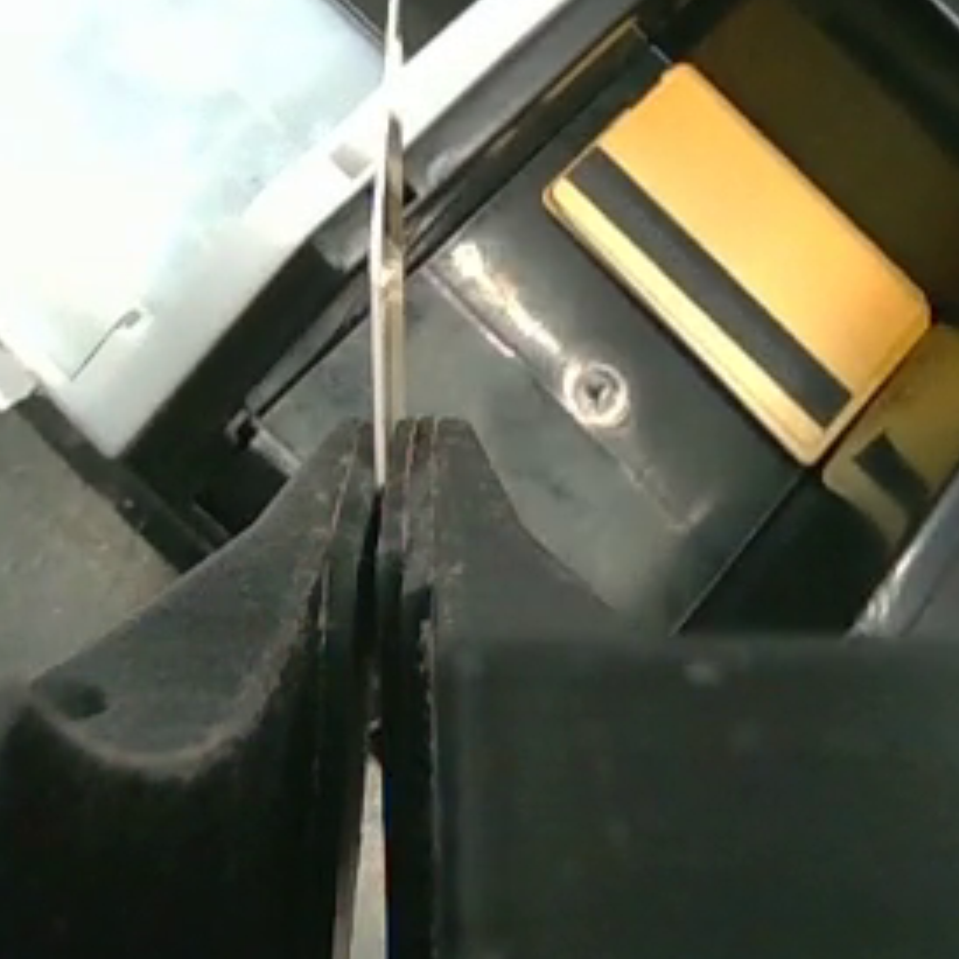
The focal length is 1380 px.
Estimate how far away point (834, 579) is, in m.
0.254
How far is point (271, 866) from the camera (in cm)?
7.4
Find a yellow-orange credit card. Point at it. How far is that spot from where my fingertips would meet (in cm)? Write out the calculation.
Where the fingertips would meet: at (389, 441), depth ≈ 14.9 cm
Yellow-orange credit card: at (684, 201), depth ≈ 32.8 cm
Forward = object depth - fingertip depth = 32.8 - 14.9 = 17.9 cm
Right of the fingertips ≈ 6.0 cm
Down from the fingertips ≈ -3.7 cm
Total distance = √(forward² + right² + down²) = √(17.9² + 6.0² + (-3.7)²) = 19.2 cm
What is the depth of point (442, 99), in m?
0.243
